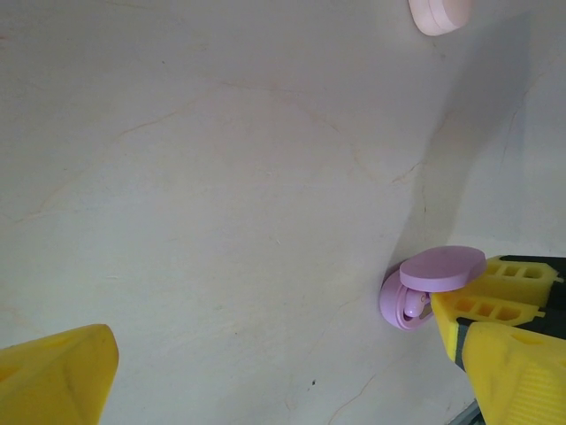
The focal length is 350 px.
Operator: How far does pixel (x=48, y=172) sit from the purple case located at (x=395, y=305)?
(a) 20 cm (b) 33 cm
Robot: a
Operator: Compute the depth of the purple case located at (x=395, y=305) in camera coordinates.
(a) 22 cm (b) 47 cm
Robot: a
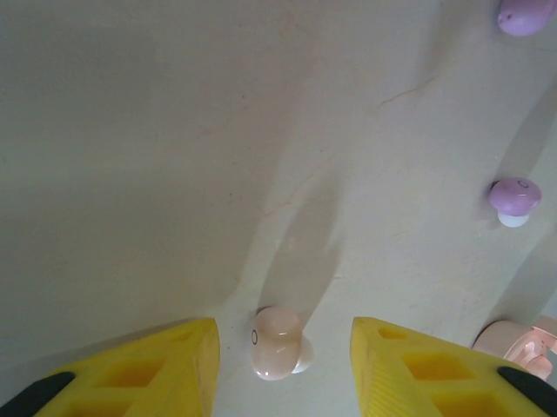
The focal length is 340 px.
Operator: How far does the pink case located at (x=520, y=344) sit from the beige desk located at (x=130, y=174)?
(a) 20 cm (b) 85 cm (c) 174 cm (d) 41 cm
Robot: a
Operator: Compute the depth of the tiny pale pink plastic earbud located at (x=277, y=343) in camera coordinates.
(a) 10 cm (b) 5 cm (c) 1 cm (d) 2 cm
Robot: a
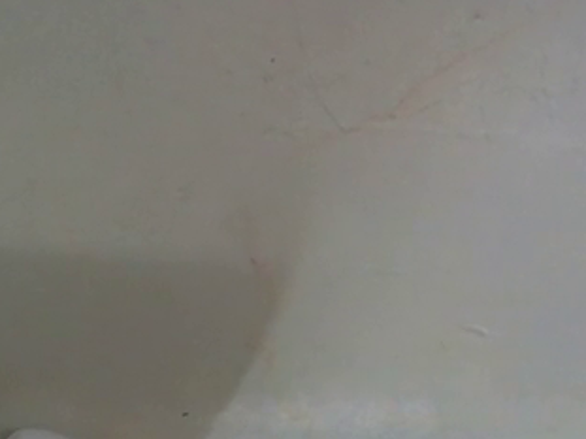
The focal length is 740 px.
Operator: How far does the table located at (x=293, y=78) sit from pixel (x=439, y=311)?
(a) 4 cm (b) 2 cm
Robot: a
Operator: Compute the depth of the table located at (x=293, y=78) in camera coordinates.
(a) 13 cm (b) 9 cm (c) 6 cm
Robot: b
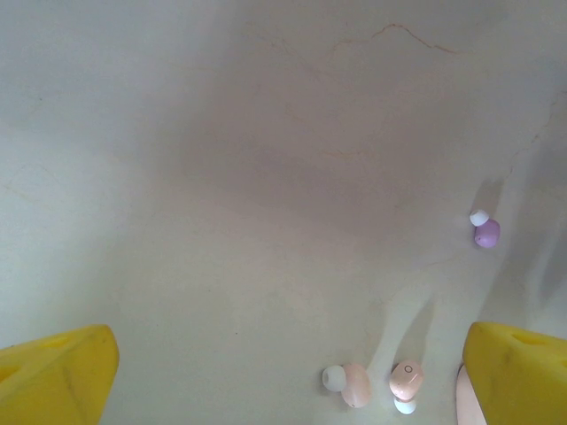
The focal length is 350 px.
Operator: How far does the purple bud located at (x=486, y=233) sit from pixel (x=82, y=296)?
(a) 67 cm (b) 41 cm (c) 25 cm
Robot: c
Operator: Compute the depth of the purple bud located at (x=486, y=233) in camera coordinates.
(a) 50 cm (b) 24 cm
Robot: b
